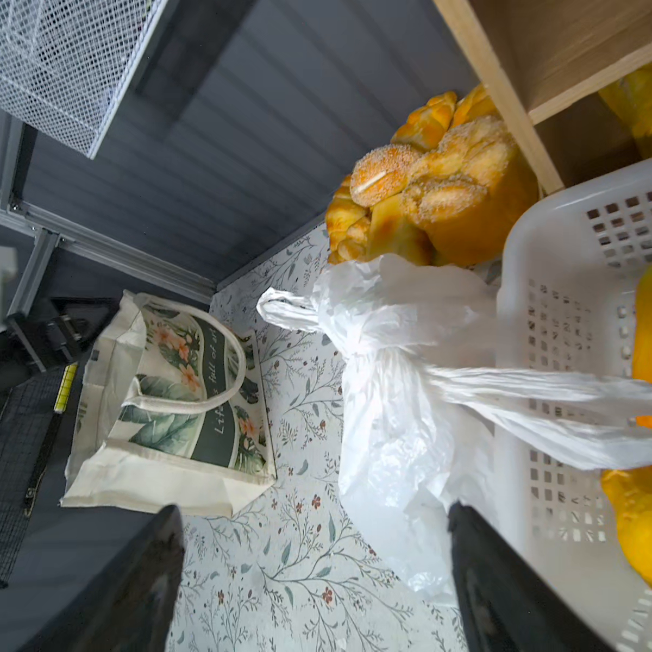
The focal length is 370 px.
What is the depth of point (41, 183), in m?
0.696
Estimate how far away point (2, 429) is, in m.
0.663
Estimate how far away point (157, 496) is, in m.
0.523
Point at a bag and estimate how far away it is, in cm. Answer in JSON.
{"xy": [172, 442], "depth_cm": 47.8}
